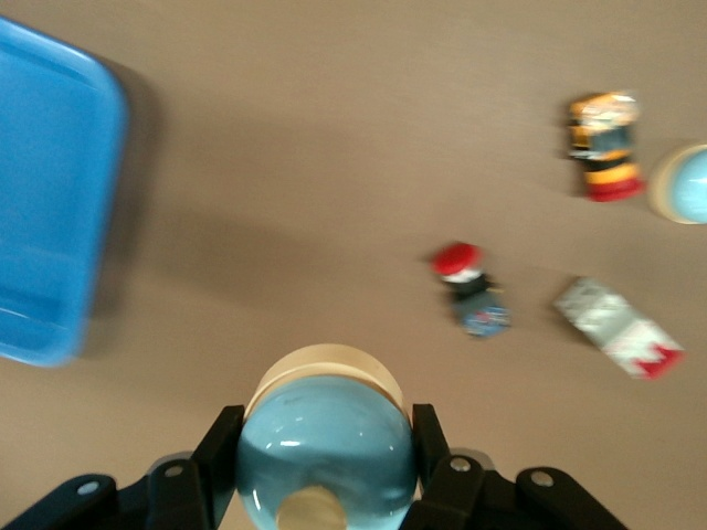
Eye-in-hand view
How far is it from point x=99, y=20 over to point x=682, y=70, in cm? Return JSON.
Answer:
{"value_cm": 43}
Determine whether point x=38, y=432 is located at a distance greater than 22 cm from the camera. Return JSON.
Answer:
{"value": true}
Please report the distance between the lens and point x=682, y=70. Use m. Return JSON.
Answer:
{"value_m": 0.32}
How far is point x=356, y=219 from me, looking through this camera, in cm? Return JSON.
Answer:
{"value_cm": 36}
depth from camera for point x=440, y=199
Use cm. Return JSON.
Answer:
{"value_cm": 35}
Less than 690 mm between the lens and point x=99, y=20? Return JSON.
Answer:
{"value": true}
